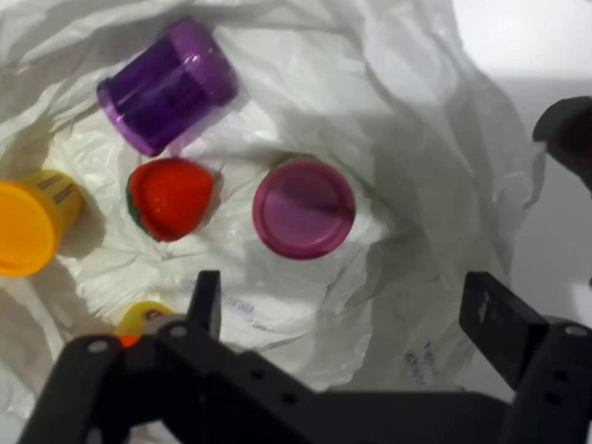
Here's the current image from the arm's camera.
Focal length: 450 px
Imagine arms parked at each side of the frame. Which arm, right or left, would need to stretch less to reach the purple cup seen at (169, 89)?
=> left
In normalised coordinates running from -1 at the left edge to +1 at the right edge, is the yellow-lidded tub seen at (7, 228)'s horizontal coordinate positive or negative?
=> negative
